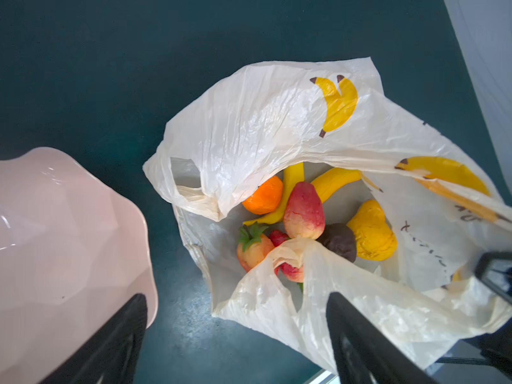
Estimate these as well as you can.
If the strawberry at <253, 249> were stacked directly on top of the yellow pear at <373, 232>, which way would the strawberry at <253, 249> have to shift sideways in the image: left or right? right
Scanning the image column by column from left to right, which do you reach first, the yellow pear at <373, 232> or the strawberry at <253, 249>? the strawberry
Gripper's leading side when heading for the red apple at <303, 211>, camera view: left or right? right
